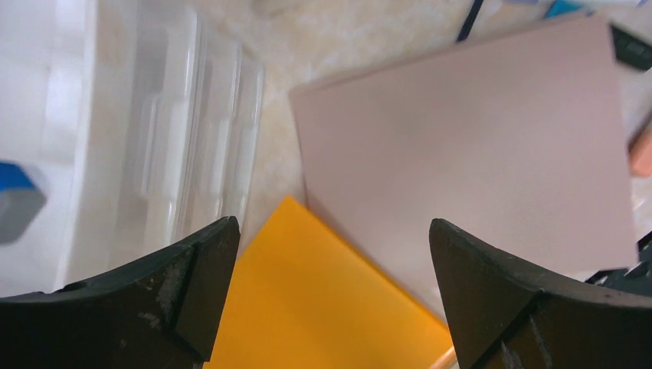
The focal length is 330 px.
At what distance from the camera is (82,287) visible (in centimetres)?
7.6

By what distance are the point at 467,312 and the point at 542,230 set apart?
0.274m

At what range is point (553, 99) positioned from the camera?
0.316m

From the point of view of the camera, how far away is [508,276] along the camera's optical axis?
0.273 ft

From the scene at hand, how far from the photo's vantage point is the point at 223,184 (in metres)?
0.353

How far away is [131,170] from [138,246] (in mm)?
66

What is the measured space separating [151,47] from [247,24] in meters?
0.195

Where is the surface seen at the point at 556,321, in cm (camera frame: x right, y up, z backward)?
(4.4, -2.7, -6.5)

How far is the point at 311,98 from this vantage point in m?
0.389

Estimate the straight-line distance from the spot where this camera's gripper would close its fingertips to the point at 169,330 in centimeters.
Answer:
7.7

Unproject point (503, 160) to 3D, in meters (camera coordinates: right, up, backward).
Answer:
(0.173, 0.024, -0.332)

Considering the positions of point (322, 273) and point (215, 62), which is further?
point (322, 273)

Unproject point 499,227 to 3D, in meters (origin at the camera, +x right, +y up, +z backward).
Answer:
(0.171, -0.044, -0.337)

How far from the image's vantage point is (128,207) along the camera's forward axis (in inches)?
9.37

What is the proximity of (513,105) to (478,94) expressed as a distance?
3.4cm

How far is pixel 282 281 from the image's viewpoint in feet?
1.225

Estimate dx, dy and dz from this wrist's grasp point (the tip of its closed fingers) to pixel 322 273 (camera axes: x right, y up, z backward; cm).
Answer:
(-1.0, -7.7, -21.2)

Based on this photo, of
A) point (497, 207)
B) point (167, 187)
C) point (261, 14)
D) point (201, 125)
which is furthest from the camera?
point (261, 14)

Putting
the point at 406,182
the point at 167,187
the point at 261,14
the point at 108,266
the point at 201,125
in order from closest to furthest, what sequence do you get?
the point at 108,266
the point at 167,187
the point at 201,125
the point at 406,182
the point at 261,14

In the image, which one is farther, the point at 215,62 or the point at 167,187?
the point at 215,62

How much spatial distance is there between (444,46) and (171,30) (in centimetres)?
26.9

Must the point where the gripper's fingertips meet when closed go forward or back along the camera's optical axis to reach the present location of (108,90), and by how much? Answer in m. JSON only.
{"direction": "forward", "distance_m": 0.052}

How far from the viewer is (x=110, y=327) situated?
0.065 m

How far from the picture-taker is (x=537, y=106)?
0.320m

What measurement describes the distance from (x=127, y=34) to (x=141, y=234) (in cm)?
14.6

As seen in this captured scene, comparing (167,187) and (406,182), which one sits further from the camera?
(406,182)

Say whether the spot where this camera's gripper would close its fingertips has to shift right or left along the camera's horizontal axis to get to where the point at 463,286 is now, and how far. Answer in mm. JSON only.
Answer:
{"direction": "right", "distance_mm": 44}
